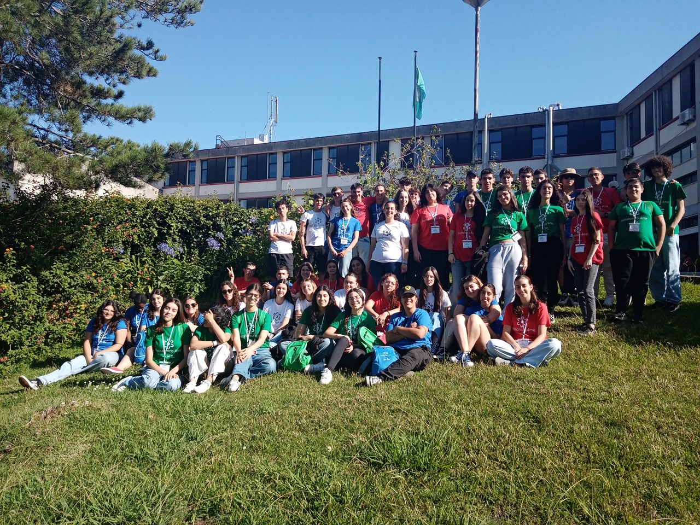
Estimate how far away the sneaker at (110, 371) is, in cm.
520.0
